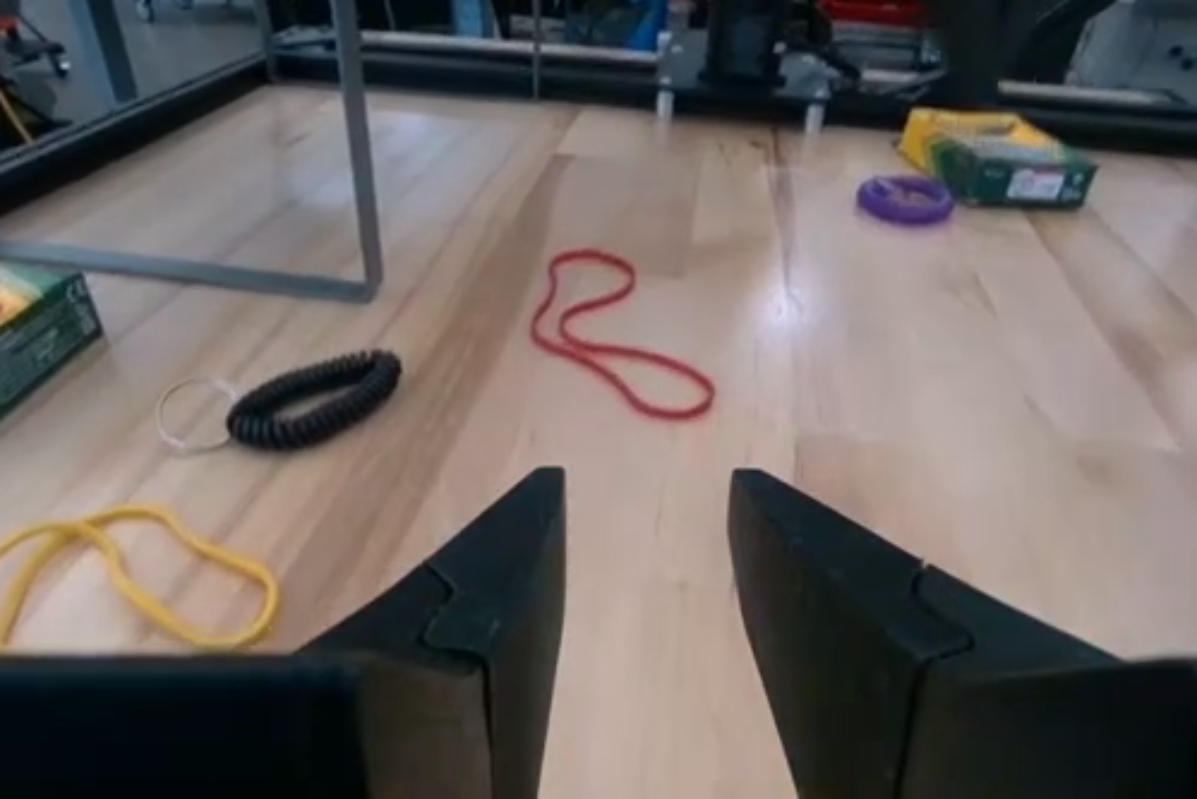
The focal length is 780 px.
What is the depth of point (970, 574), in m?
0.216
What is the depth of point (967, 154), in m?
0.445
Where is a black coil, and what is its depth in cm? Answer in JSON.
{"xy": [361, 375], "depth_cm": 27.6}
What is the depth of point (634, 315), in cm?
32.7
